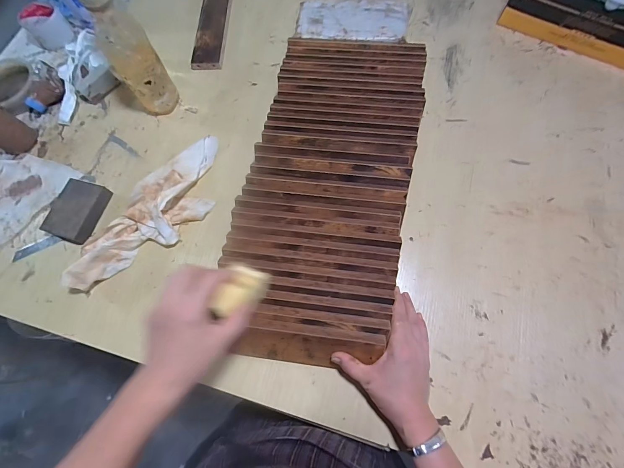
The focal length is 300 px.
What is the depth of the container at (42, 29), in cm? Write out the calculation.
Opposite edges: (26, 6), (64, 47)
True size ≈ 12.7 cm
Size in the image = sqrt((64 - 26)^2 + (47 - 6)^2) = 56 px
Depth = focal length * true size / size in the image = 300 * 12.7 / 56 = 68.0 cm
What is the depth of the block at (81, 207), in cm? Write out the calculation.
Opposite edges: (91, 182), (61, 239)
True size ≈ 10.7 cm
Size in the image = sqrt((91 - 61)^2 + (239 - 182)^2) = 64 px
Depth = focal length * true size / size in the image = 300 * 10.7 / 64 = 50.2 cm
